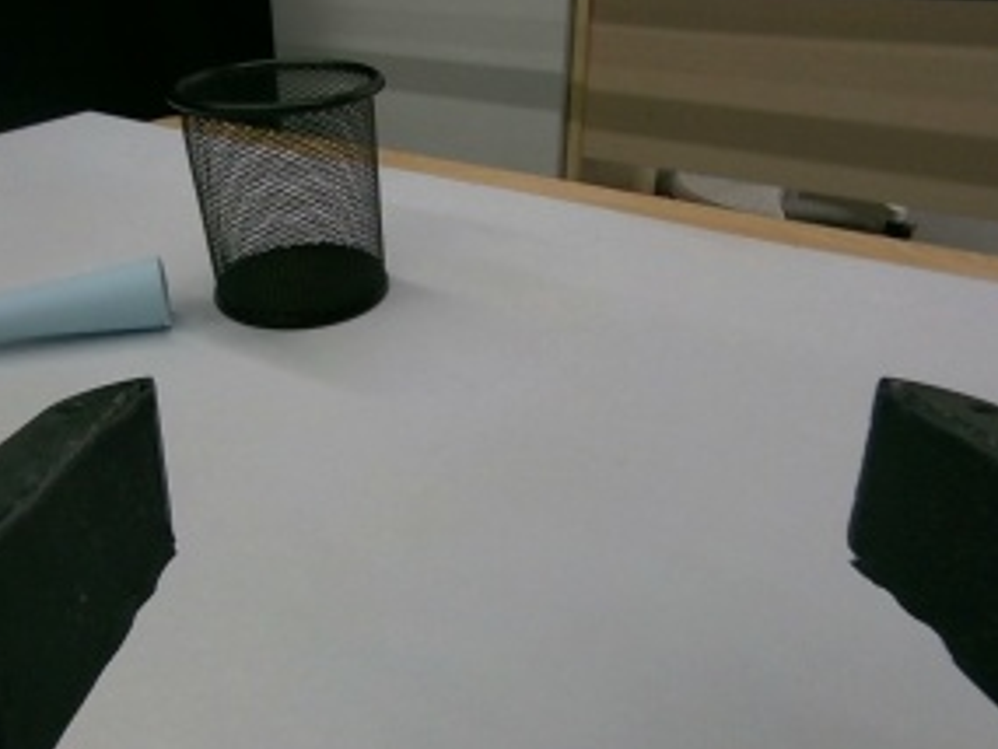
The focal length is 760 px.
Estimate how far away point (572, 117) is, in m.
1.526
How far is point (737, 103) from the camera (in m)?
1.370
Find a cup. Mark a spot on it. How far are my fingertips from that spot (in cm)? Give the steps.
Where the fingertips would meet: pixel (500, 404), depth: about 11.2 cm
Cup: pixel (278, 113), depth: about 28.7 cm
Ahead = object depth - fingertip depth = 28.7 - 11.2 = 17.5 cm
Right of the fingertips: about -7.0 cm
Down from the fingertips: about -9.9 cm
Straight-line distance = sqrt(ahead^2 + right^2 + down^2) = sqrt(17.5^2 + (-7.0)^2 + (-9.9)^2) = 21.3 cm
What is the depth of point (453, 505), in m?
0.238
